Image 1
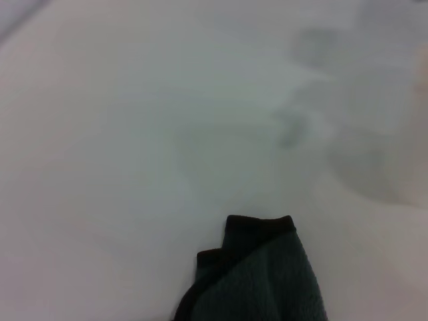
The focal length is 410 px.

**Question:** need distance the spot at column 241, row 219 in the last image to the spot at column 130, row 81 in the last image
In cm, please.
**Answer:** 14.4 cm

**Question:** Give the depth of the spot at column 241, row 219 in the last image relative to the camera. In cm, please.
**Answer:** 23.1 cm

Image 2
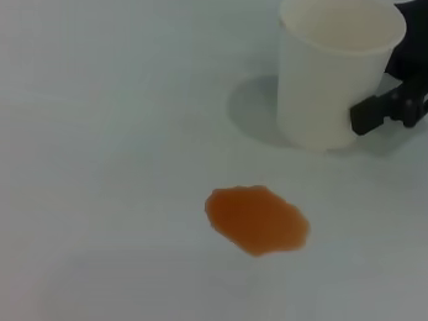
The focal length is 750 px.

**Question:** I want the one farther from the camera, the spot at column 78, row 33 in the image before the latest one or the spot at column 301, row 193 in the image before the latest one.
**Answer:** the spot at column 78, row 33 in the image before the latest one

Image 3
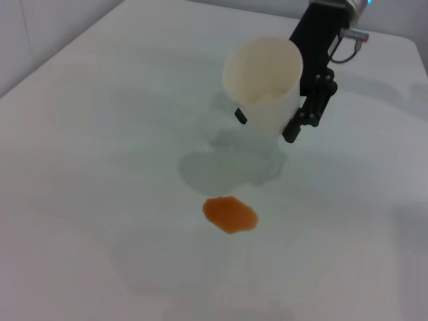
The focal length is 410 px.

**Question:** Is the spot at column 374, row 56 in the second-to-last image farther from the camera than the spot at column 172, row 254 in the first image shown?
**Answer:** yes

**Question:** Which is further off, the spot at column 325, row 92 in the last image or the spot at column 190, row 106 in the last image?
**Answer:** the spot at column 190, row 106 in the last image

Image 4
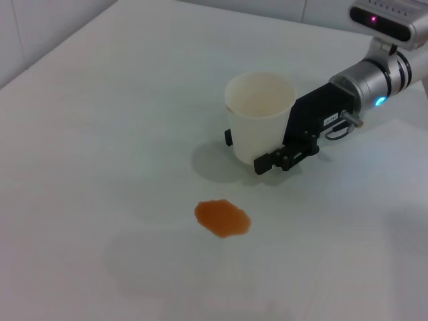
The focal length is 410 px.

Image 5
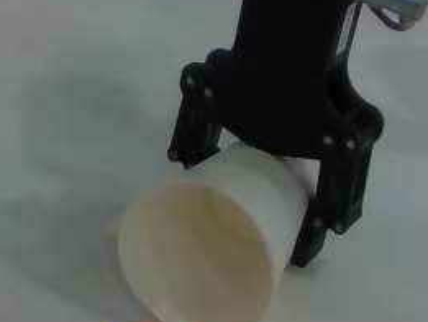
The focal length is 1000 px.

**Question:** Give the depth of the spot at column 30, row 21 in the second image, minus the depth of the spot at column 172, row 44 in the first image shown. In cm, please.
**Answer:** 19.0 cm

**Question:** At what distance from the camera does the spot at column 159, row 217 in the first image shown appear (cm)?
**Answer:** 23.5 cm

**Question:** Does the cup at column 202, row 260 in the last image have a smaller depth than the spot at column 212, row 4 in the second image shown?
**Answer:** yes

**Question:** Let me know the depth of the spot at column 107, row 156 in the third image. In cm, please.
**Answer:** 47.1 cm

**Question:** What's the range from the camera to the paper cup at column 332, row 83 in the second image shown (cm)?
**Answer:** 41.0 cm

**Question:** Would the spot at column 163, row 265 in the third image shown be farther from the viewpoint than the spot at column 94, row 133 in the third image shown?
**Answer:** no

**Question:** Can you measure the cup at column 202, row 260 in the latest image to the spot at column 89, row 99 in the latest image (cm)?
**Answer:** 16.1 cm

